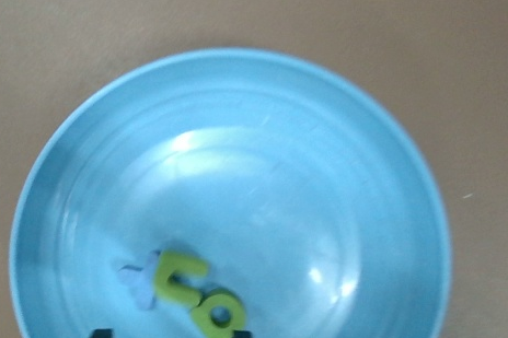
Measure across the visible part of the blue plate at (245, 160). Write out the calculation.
True span ≈ 19.8 cm
Edge pixels: (16, 314), (435, 183)
Span in the image = √((435 - 16)² + (314 - 183)²) = 439 px
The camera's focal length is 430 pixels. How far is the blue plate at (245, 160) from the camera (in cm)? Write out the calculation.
Distance = focal length × true span / span in the image = 430 × 19.8 / 439 = 19.4 cm
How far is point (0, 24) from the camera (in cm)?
20.7
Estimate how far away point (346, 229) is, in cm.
20.5
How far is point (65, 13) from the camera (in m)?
0.205
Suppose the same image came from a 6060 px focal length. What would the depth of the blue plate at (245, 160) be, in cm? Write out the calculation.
Distance = focal length × true span / span in the image = 6060 × 19.8 / 439 = 273.3 cm
